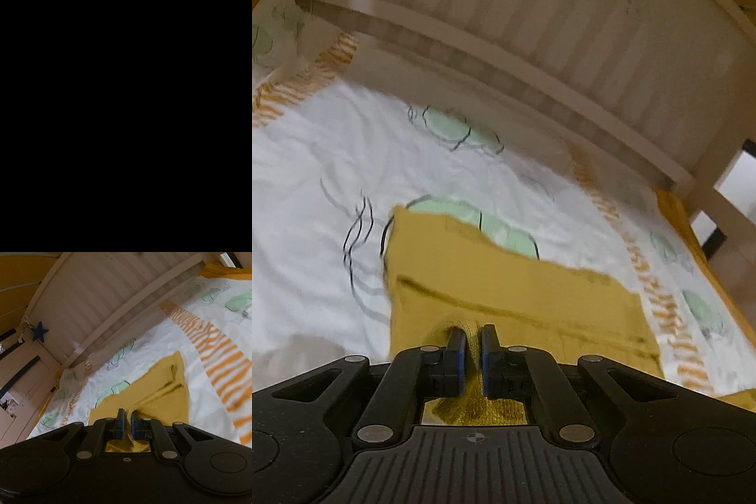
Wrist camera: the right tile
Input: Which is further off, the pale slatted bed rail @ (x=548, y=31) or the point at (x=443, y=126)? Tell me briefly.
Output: The pale slatted bed rail @ (x=548, y=31) is deeper.
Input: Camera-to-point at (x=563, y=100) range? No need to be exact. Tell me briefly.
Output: Depth: 108 cm.
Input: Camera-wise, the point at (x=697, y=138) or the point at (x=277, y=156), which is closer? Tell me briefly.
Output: The point at (x=277, y=156) sits closer.
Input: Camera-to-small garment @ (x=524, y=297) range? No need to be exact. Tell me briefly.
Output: Its depth is about 41 cm.
